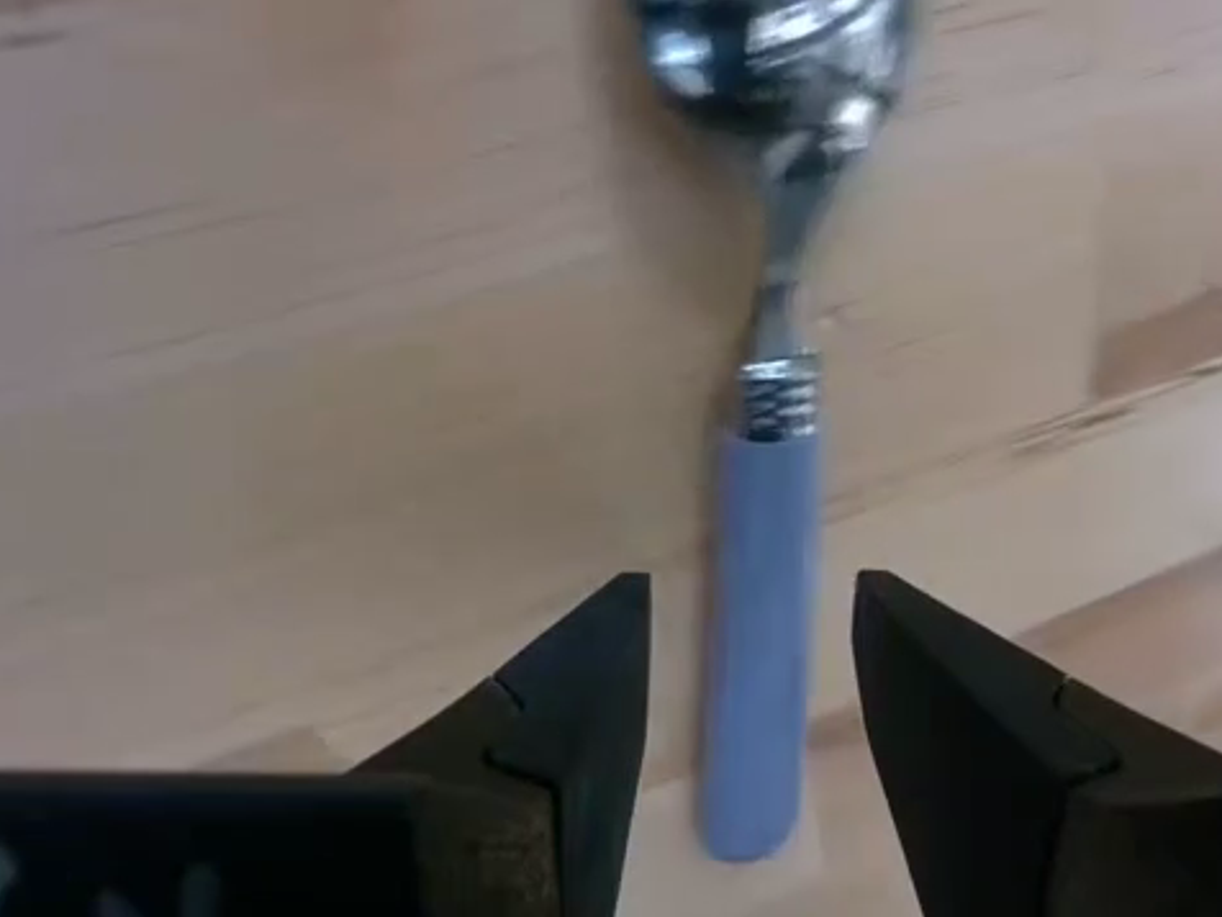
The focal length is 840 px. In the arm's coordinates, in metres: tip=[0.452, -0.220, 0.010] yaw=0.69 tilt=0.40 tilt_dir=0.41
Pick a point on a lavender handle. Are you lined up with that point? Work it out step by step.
Lavender handle: at (758, 615)
Spot straight below the gripper: (750, 594)
Offset right in the image ≈ 0.002 m
Offset up in the image ≈ -0.004 m
Image right, in the arm's axes = (cos(yaw), sin(yaw)) = (cos(0.69), sin(0.69)) = (0.771, 0.637)
Image up, in the arm's axes = (-sin(yaw), cos(yaw)) = (-0.637, 0.771)
Move = offset right * image right + offset up * image up = 0.002 * (0.771, 0.637) + (-0.004) * (-0.637, 0.771) = (0.004, -0.002) m
Goal = tip + move = (0.452, -0.220) + (0.004, -0.002) = (0.456, -0.222) m
Distance to move = sqrt(0.004^2 + (-0.002)^2) = 0.004 m
Lined up (within 0.02 m)? 0.004 < 0.02, so yes
